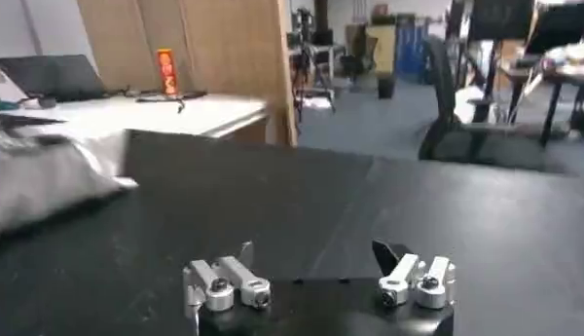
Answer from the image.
farther one between the surface at (220, 150) and the blurred pale mass seen at (44, 173): The surface at (220, 150).
camera-to-surface at (254, 267) distance: 0.36 metres.
range to the surface at (473, 25): 2.02 metres.
far object the surface at (237, 153) vs the surface at (122, 61): The surface at (122, 61).
the surface at (92, 32) depth (from camera): 2.05 metres.
the surface at (8, 14) observed depth: 2.72 metres.
